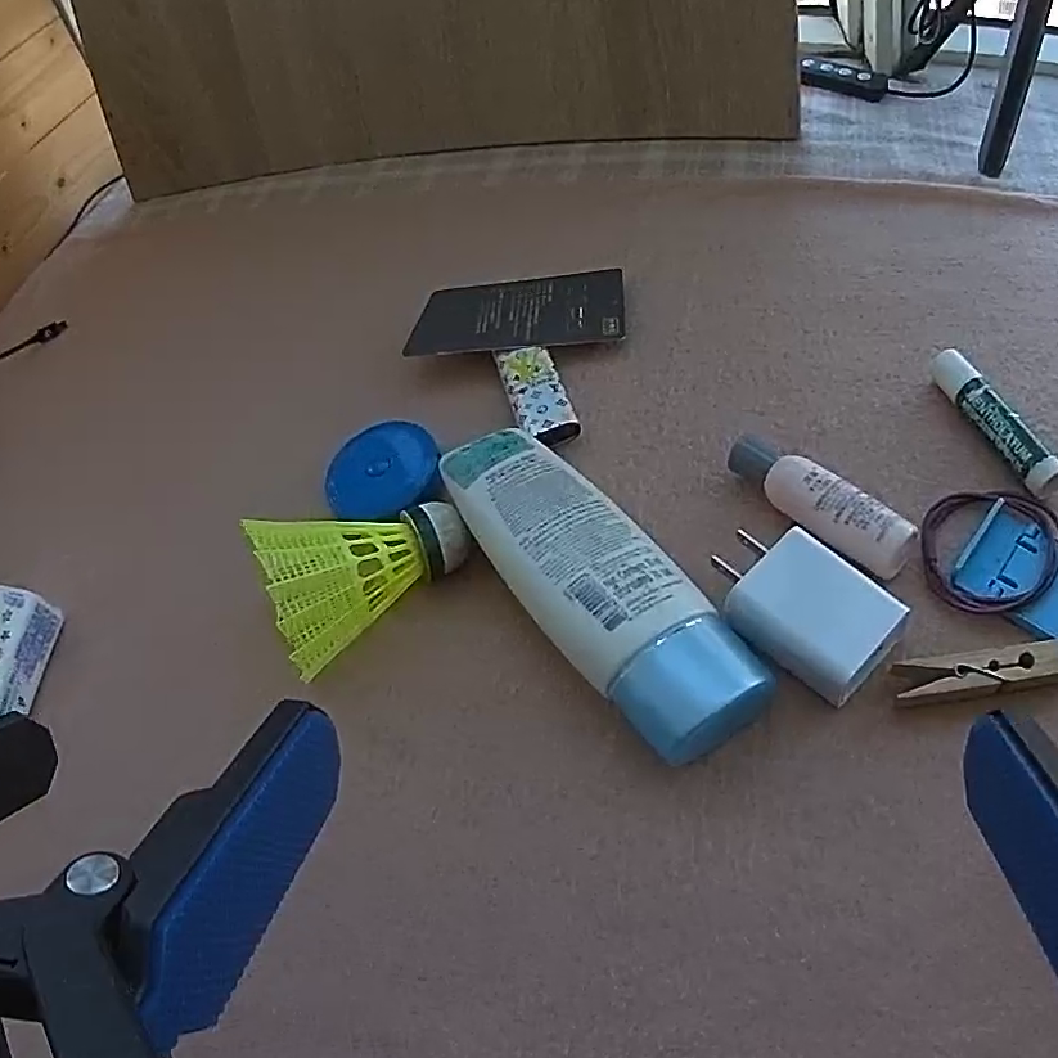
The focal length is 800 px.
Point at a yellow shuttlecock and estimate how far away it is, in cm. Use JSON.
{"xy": [341, 575], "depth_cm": 24.4}
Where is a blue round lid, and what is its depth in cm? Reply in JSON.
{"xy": [383, 466], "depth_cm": 30.1}
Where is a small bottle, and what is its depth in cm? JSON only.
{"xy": [832, 508], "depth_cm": 25.6}
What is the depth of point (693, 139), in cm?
44.5
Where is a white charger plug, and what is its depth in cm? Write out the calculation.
Location: (819, 617)
Edges: (747, 567), (882, 665)
Apparent size = √((882 - 747)² + (665 - 567)²) = 167 px
Physical size ≈ 5.1 cm
Distance from the camera = focal length · physical size / apparent size = 800 · 5.1 / 167 = 24.4 cm
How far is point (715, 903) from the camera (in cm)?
20.4
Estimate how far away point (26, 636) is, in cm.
26.6
